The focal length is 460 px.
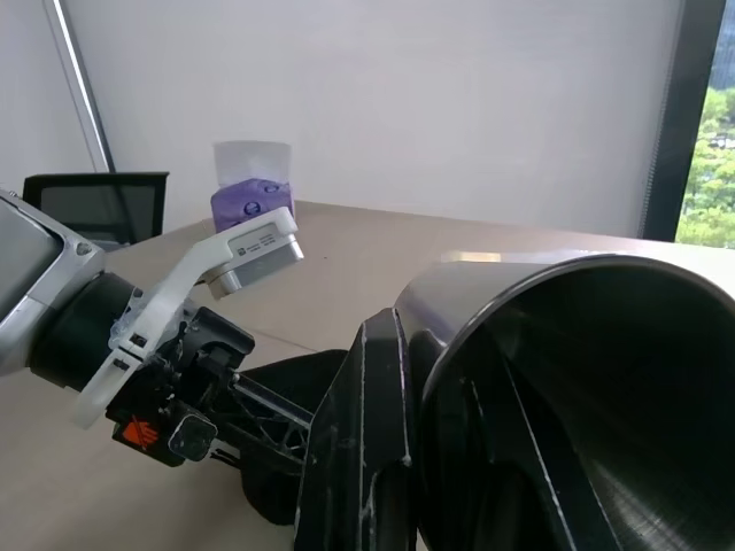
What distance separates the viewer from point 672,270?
0.202 ft

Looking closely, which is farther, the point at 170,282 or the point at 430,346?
the point at 170,282

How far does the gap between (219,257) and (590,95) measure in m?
0.829

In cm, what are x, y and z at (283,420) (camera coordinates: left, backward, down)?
(3.5, -20.1, 6.4)

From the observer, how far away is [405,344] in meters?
0.075

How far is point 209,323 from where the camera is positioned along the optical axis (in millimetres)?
195

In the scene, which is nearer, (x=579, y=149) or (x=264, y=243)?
(x=264, y=243)

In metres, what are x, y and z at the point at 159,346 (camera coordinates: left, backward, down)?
(0.079, -0.177, 0.027)

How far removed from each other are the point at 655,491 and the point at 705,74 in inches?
36.29

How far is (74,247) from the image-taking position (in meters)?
0.177

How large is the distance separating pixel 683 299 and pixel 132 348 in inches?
6.51

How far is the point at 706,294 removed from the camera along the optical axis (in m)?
0.064

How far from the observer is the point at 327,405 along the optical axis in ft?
0.216

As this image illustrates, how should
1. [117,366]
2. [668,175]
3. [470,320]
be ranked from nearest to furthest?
[470,320]
[117,366]
[668,175]

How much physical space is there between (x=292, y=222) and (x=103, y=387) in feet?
0.312

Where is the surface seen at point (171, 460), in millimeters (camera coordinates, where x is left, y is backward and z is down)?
(78, -185, 76)

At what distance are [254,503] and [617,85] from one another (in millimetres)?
881

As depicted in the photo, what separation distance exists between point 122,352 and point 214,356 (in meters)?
0.038

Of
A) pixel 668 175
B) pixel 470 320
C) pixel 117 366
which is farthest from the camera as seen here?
pixel 668 175

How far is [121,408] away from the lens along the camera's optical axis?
0.580 ft

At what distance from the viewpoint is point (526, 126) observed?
0.816m

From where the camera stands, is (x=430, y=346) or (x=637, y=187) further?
(x=637, y=187)

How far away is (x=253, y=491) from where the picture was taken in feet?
0.740
